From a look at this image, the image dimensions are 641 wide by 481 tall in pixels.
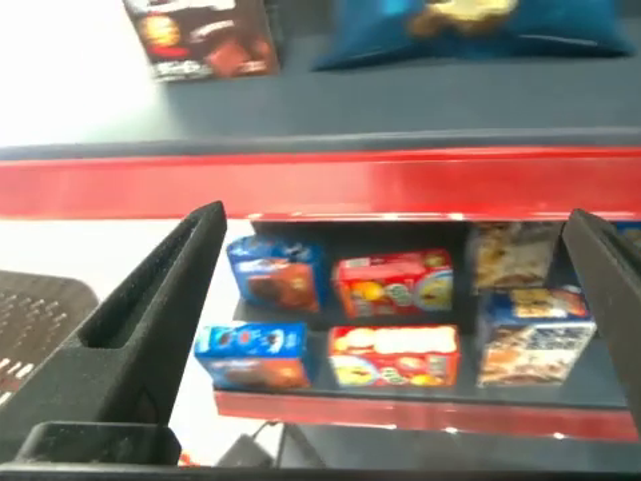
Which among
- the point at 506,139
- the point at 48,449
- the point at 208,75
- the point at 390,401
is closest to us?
the point at 48,449

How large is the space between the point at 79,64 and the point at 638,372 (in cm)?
42.8

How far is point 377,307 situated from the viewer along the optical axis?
2.086 ft

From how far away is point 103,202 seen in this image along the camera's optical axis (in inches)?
12.13

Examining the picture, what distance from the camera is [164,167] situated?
285 millimetres

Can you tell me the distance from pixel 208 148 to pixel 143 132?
52 millimetres

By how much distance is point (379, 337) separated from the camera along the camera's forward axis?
53.4cm

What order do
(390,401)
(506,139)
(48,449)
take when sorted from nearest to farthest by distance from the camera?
(48,449) → (506,139) → (390,401)

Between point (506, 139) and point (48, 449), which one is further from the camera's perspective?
point (506, 139)

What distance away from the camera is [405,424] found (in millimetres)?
579

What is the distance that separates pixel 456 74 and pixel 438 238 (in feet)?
1.28

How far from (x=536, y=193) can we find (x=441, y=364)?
337 mm

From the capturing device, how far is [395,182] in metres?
0.25

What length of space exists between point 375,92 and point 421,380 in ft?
1.31

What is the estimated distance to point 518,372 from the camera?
1.688 feet

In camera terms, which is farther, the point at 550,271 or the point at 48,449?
the point at 550,271

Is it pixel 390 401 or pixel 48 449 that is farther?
pixel 390 401

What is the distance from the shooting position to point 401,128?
9.85 inches

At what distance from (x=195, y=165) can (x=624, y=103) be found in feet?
0.84

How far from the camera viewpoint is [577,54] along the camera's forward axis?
0.27 meters

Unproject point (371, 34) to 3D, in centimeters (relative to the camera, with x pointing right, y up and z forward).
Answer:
(3.2, 12.8, 26.8)

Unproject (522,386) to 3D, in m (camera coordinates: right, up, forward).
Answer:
(0.263, -0.191, 0.539)

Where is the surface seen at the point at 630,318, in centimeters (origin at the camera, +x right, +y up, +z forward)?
(6.8, -1.7, 8.9)
